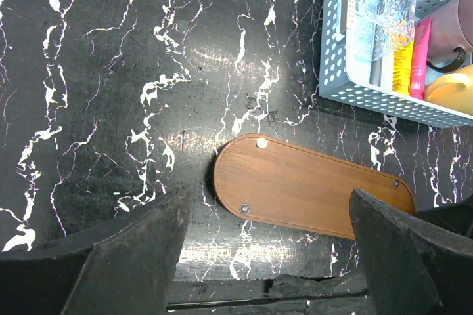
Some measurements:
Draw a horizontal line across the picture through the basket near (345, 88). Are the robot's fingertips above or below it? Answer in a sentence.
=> In the picture, the robot's fingertips are below the basket near (345, 88).
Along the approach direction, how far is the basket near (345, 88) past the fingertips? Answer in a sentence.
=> It's 0.214 m.
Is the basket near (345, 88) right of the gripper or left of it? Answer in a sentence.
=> Pretty sure it's right.
